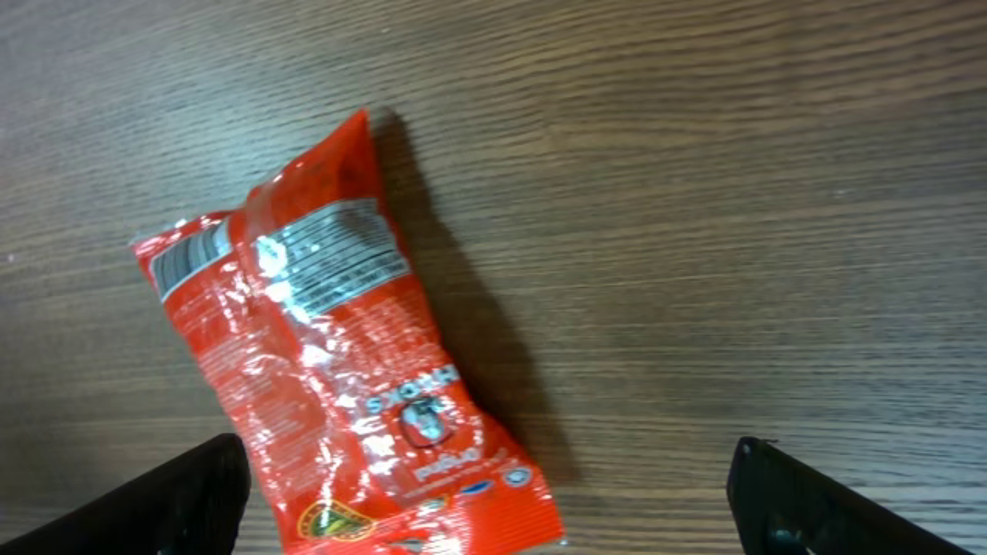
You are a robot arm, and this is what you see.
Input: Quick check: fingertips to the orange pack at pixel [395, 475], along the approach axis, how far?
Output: The orange pack at pixel [395, 475]: 5.5 cm.
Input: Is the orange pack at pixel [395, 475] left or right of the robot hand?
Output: From what I can see, left.
